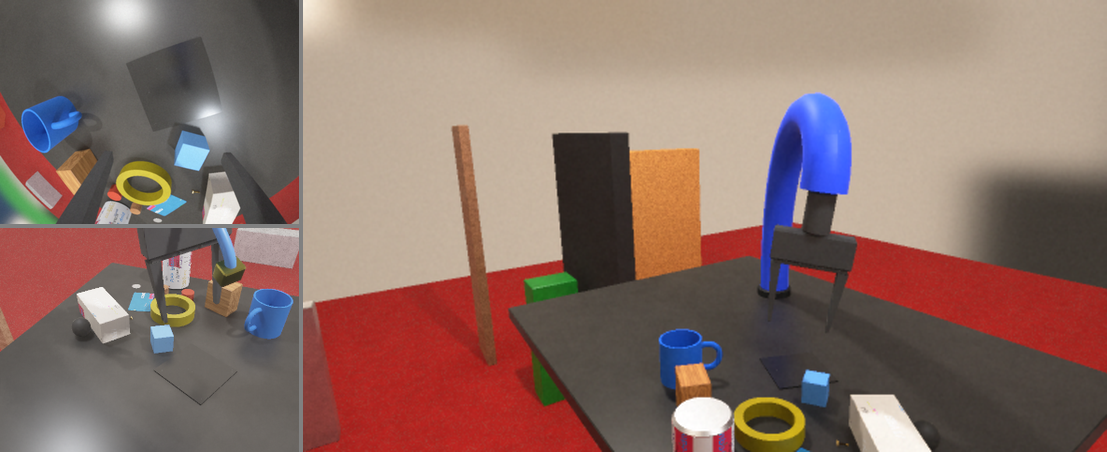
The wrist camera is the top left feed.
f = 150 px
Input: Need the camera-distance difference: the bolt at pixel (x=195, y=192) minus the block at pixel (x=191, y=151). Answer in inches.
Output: about 2.7in
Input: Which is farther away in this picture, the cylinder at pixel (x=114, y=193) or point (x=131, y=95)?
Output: the cylinder at pixel (x=114, y=193)
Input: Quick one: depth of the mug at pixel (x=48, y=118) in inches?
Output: about 7.0in
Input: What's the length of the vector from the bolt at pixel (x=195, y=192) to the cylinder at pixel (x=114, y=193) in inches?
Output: about 6.5in
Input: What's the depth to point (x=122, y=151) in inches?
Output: about 9.8in
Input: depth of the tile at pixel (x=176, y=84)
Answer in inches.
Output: about 7.6in
